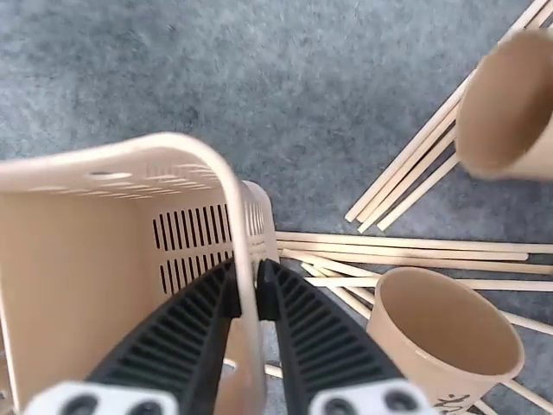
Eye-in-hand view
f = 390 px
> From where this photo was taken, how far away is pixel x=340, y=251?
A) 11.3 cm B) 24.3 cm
B
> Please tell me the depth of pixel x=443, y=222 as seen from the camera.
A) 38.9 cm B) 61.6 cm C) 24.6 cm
C
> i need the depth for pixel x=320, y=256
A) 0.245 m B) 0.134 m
A
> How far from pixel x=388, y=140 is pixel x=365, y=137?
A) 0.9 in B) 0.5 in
B
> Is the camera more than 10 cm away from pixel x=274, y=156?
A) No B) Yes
B
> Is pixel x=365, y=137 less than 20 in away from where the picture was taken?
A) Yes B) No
A
